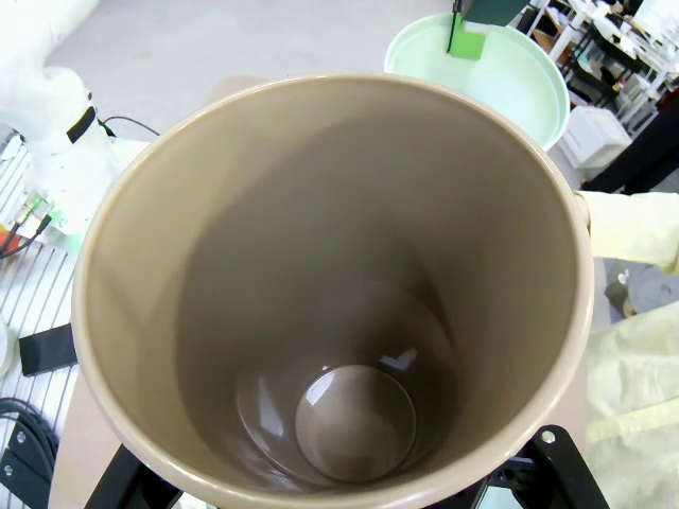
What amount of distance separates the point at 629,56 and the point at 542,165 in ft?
8.184

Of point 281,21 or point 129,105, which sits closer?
point 129,105

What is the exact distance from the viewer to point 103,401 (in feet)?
0.218

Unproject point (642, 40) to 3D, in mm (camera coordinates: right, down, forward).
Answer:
(2007, -1499, 1702)

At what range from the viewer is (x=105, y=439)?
299 millimetres

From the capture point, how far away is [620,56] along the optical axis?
1608 mm

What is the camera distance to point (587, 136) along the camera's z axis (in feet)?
5.880

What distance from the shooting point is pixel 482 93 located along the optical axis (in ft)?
0.739

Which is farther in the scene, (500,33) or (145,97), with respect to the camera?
(145,97)

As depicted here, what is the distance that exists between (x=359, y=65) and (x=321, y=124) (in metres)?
2.078

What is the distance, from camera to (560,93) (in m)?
0.191

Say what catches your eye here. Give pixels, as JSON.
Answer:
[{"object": "cup", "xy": [330, 287]}]

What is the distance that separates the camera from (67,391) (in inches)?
16.70

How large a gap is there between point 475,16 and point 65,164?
52.0 cm

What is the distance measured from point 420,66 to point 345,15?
246.7 centimetres

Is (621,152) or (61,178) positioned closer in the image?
(61,178)

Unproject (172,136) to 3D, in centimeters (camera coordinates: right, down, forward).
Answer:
(-5.3, -3.9, 10.6)

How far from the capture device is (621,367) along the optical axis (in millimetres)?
392
